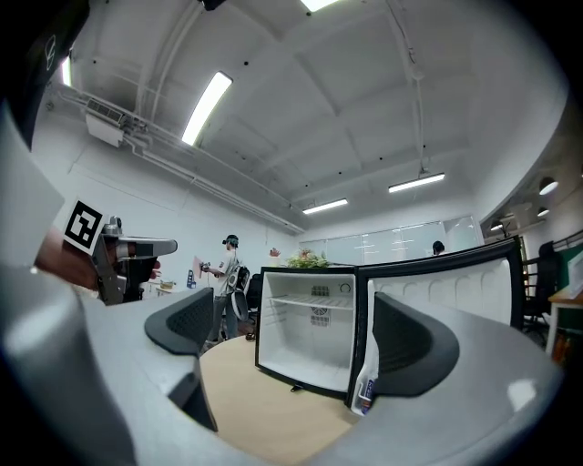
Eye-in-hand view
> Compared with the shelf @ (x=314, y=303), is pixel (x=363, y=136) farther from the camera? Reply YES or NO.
YES
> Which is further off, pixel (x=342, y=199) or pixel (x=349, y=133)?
pixel (x=342, y=199)
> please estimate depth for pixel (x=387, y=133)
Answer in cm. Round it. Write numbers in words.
two hundred twenty-three centimetres
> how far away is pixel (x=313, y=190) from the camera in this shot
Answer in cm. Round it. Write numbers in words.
four hundred thirty-two centimetres
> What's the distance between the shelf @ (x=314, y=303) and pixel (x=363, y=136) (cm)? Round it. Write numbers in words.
three hundred thirty-six centimetres
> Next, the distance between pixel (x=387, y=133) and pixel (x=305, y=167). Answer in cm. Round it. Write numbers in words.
two hundred sixteen centimetres
